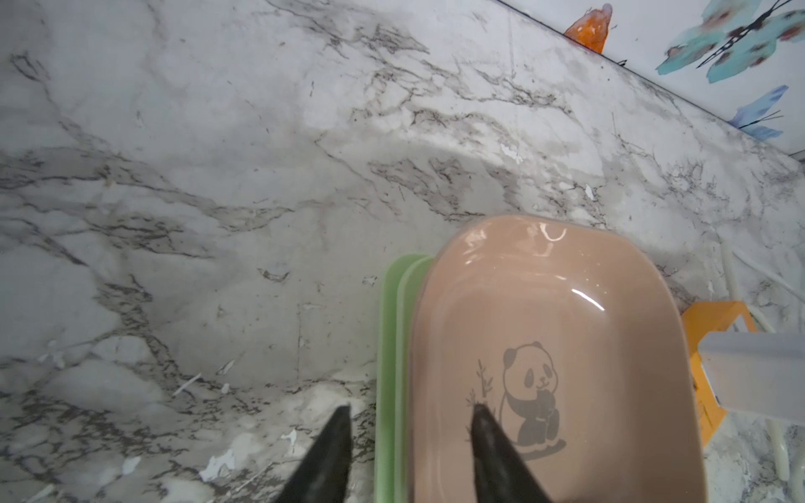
Centering the tool tip on the tan-pink panda bowl seen at (544,313) calls for a sideways translation of 83 millimetres to the right.
Looking down the gripper's axis, the fingertips are behind the tan-pink panda bowl seen at (544,313) by 75 millimetres.
